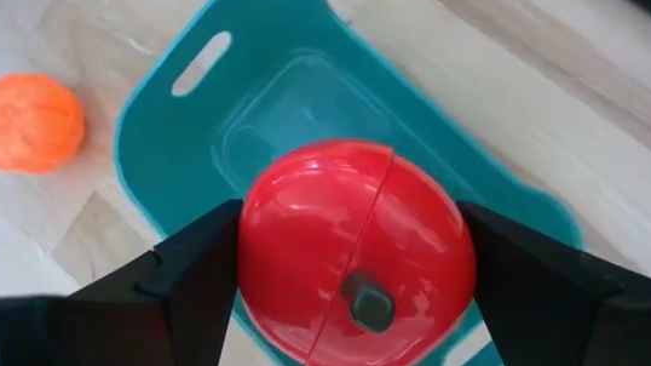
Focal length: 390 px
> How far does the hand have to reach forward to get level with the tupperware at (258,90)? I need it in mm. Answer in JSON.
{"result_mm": 90}
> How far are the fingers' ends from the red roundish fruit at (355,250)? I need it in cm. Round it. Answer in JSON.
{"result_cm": 3}
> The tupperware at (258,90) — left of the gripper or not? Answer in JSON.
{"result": true}
